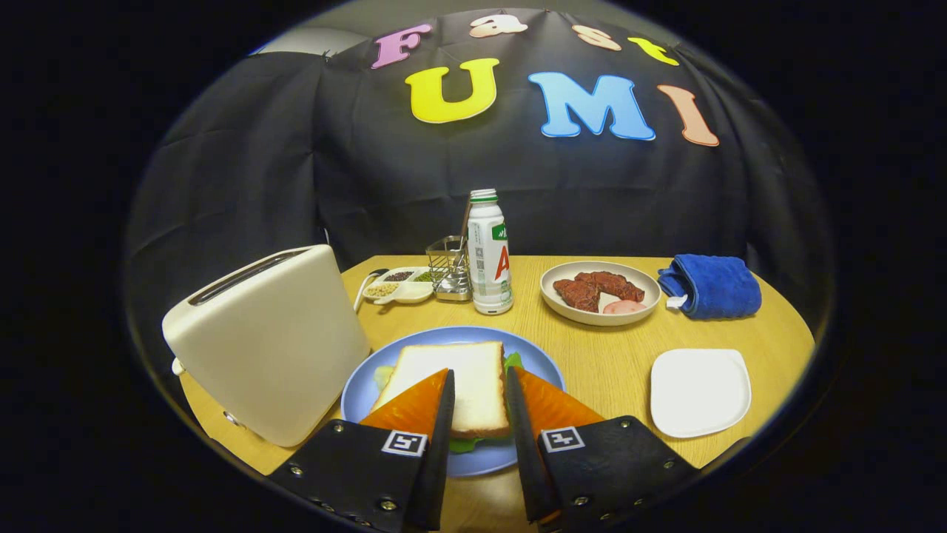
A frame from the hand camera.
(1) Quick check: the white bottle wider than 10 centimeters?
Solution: No
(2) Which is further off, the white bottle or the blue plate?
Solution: The white bottle lies farther out.
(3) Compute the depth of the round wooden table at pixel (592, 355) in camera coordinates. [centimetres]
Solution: Roughly 24.0 centimeters.
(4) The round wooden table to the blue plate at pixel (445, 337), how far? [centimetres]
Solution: Around 17.8 centimeters.
